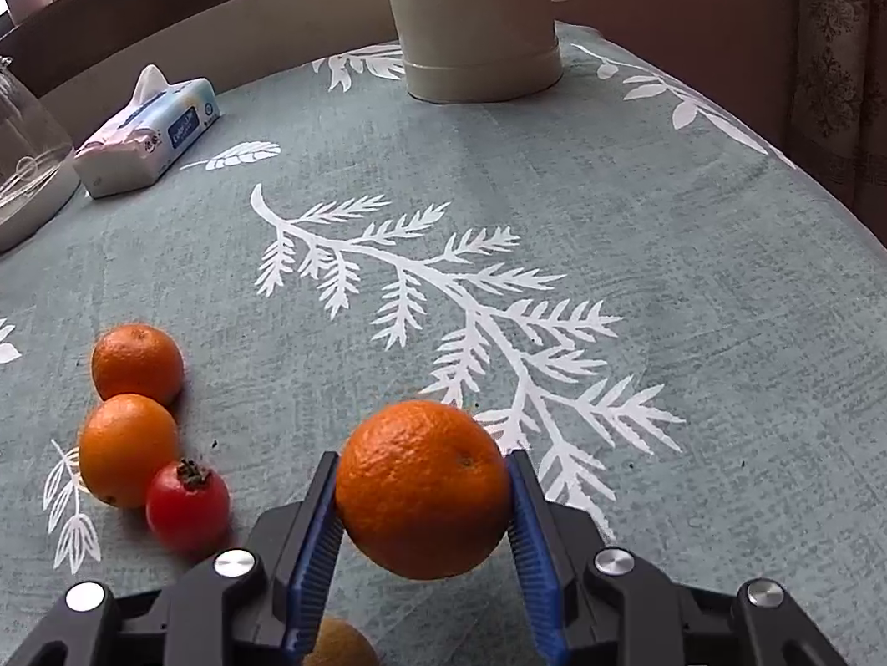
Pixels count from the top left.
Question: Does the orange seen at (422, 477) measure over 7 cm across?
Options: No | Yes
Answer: No

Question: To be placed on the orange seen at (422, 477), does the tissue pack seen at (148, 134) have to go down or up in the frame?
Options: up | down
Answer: down

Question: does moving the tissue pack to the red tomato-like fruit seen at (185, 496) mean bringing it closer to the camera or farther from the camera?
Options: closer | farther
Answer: closer

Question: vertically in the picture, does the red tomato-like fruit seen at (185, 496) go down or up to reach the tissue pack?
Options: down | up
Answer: up

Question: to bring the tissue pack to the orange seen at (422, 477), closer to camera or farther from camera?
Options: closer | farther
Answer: closer

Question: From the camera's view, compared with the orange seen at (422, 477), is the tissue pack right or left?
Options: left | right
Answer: left

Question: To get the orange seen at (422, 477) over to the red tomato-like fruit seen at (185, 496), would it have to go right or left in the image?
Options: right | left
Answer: left

